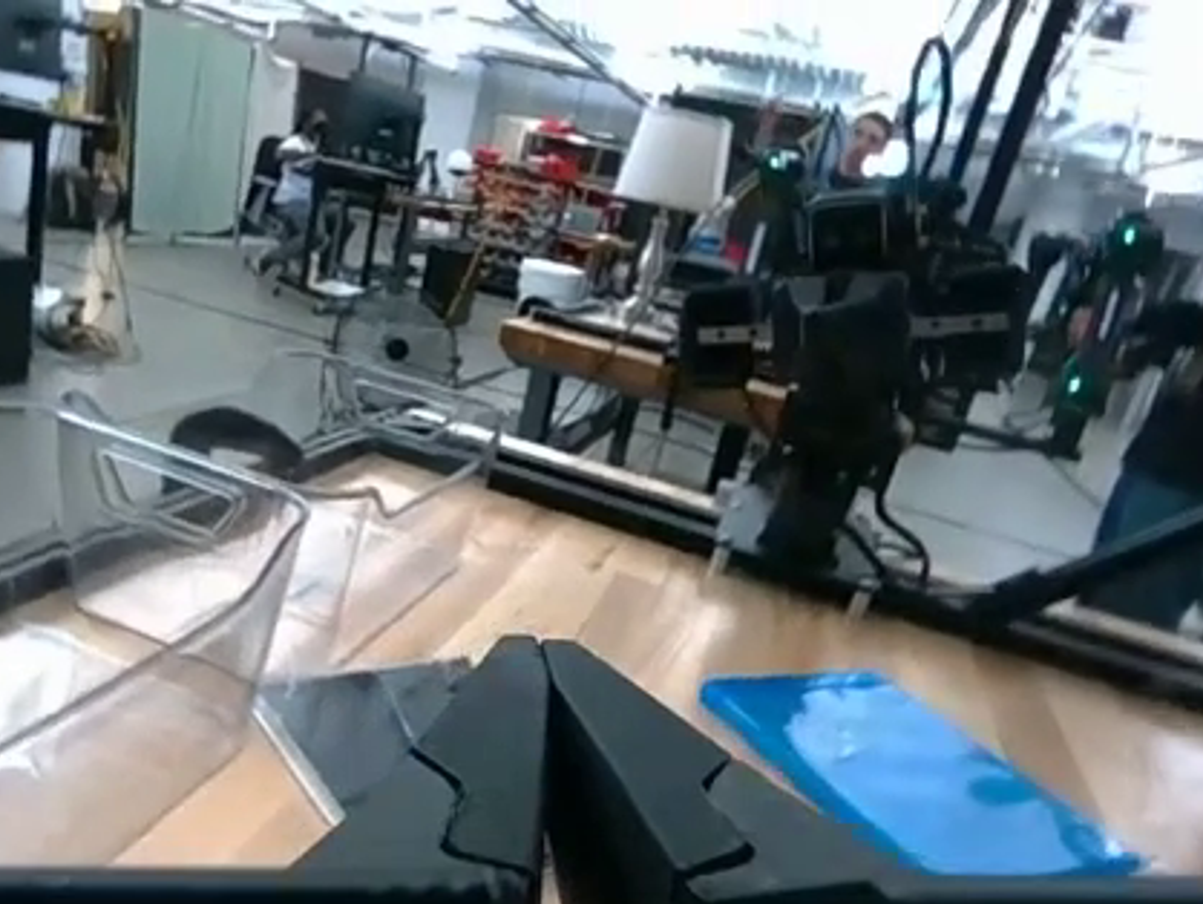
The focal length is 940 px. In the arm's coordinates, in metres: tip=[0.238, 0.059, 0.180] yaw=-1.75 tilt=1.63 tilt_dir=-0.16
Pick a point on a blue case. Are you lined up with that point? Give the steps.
Blue case: at (893, 773)
Going straight down, the gripper lands: below the picture
Error right in the picture ≈ 0.247 m
Error up in the picture ≈ 0.321 m
Picture right, in the arm's axes = (cos(yaw), sin(yaw)) = (cos(-1.75), sin(-1.75)) = (-0.178, -0.984)
Picture up, in the arm's axes = (-sin(yaw), cos(yaw)) = (0.984, -0.178)
Move = error right * picture right + error up * picture up = 0.247 * (-0.178, -0.984) + 0.321 * (0.984, -0.178) = (0.272, -0.300) m
Target = tip + move = (0.238, 0.059) + (0.272, -0.300) = (0.510, -0.241) m
Distance to move = sqrt(0.272^2 + (-0.300)^2) = 0.405 m
Lined up (within 0.02 m)? 0.405 >= 0.02, so no
